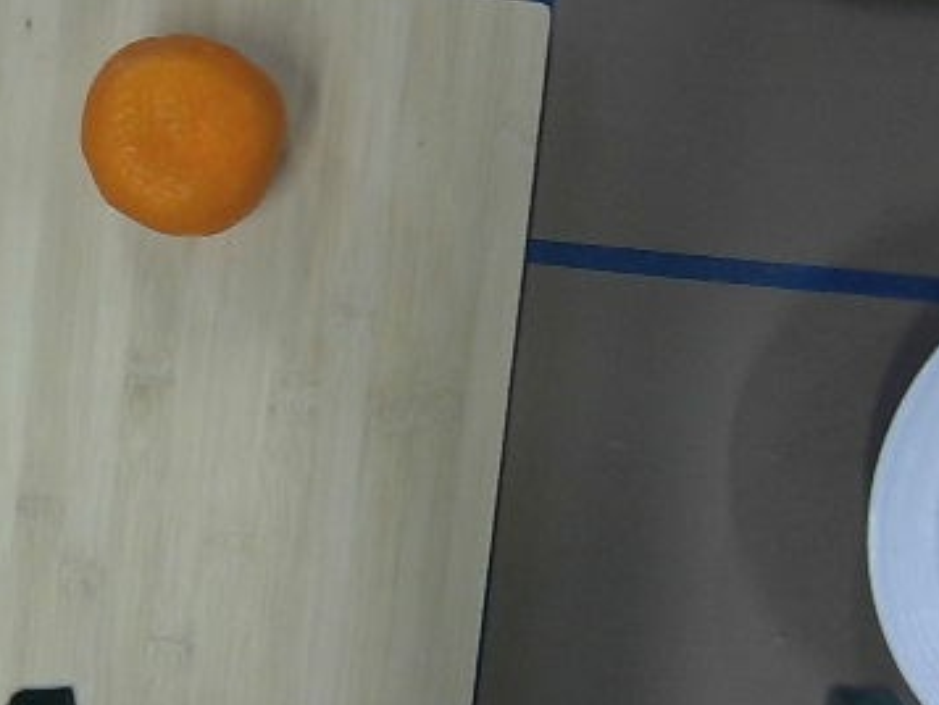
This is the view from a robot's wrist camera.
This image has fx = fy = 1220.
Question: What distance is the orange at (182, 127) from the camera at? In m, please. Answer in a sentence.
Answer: I'd say 0.408 meters.

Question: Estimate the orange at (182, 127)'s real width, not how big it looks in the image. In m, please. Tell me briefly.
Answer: 0.068 meters or so.

